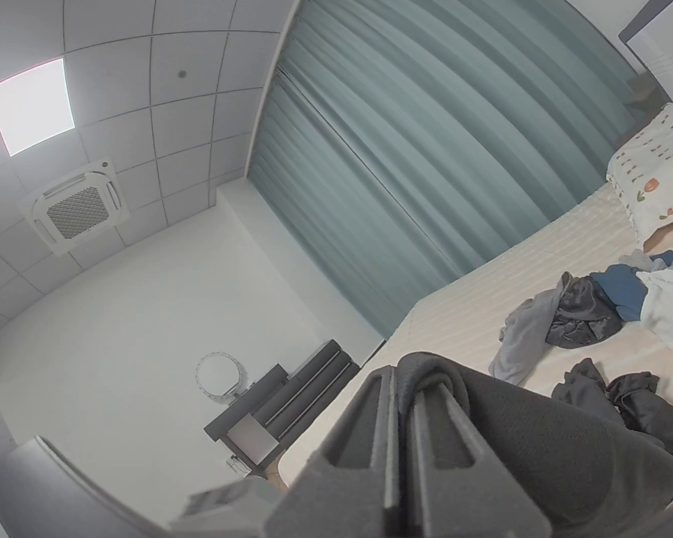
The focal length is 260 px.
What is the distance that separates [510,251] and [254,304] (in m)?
2.843

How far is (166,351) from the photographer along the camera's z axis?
270.8cm

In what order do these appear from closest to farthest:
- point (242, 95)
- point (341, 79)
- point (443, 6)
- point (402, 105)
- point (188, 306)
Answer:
1. point (443, 6)
2. point (402, 105)
3. point (341, 79)
4. point (242, 95)
5. point (188, 306)

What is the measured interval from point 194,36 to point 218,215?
7.696 ft

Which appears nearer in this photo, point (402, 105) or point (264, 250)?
point (402, 105)

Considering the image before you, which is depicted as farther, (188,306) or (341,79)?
(188,306)

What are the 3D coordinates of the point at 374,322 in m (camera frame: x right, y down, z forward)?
(0.443, 0.652, 3.166)

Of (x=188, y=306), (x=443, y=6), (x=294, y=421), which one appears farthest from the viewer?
(x=188, y=306)

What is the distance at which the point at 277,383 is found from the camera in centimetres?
267.4

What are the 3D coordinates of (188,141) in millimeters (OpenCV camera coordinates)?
(-1516, -1185, 2311)

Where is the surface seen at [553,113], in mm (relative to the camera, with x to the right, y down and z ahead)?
(1109, -798, 911)

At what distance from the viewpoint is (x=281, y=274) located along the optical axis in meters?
3.160

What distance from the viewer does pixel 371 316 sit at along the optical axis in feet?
10.245

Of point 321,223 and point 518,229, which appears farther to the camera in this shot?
point 321,223

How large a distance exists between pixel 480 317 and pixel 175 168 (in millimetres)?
3014

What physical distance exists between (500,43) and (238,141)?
9.102ft

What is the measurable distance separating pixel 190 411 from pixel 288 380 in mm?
1129

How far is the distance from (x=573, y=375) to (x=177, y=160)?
3204mm

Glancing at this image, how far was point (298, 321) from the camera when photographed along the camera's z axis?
3.320 meters

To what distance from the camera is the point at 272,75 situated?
7.146 ft

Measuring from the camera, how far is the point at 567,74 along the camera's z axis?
0.753 metres

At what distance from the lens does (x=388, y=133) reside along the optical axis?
66.61 inches

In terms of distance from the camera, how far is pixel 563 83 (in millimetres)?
791
